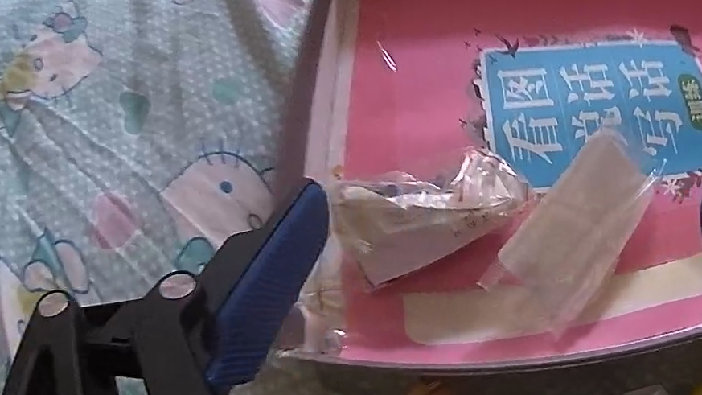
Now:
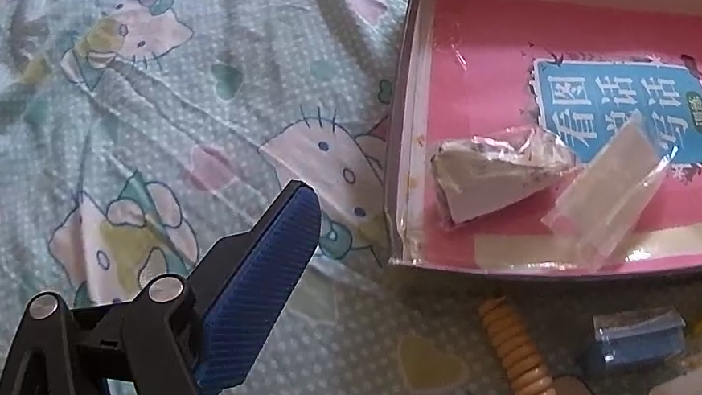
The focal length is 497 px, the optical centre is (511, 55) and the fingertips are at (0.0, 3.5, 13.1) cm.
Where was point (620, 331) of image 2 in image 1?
out of view
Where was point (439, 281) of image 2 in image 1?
[350, 371]
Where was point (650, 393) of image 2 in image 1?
out of view
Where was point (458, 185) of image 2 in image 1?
[367, 242]
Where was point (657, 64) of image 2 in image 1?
[640, 42]
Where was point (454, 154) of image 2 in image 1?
[357, 203]
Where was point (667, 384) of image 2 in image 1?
out of view
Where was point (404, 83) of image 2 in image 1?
[307, 102]
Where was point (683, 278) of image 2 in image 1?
[676, 343]
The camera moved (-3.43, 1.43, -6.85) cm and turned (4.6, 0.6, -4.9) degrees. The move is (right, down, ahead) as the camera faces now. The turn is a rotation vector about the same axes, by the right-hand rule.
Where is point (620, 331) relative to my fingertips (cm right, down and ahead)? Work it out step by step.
Same point in image 1: out of view, so can't triangulate
Estimated depth ≈ 18.3 cm
Right of the camera ≈ 4.6 cm
Down from the camera ≈ 11.7 cm
From the fingertips = (right, down, depth) − fingertips = (4.6, 11.7, 18.3) − (0.0, 3.5, 13.1) = (4.6, 8.2, 5.2) cm
Between the fingers? no
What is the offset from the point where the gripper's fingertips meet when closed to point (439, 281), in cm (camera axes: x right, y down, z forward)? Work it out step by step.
Same point in image 1: (350, 371)
Lens distortion: too large to triangulate
Estimated depth ≈ 19.5 cm
Right of the camera ≈ -3.1 cm
Down from the camera ≈ 9.7 cm
From the fingertips = (right, down, depth) − fingertips = (-3.1, 9.7, 19.5) − (0.0, 3.5, 13.1) = (-3.1, 6.2, 6.4) cm
Between the fingers? no
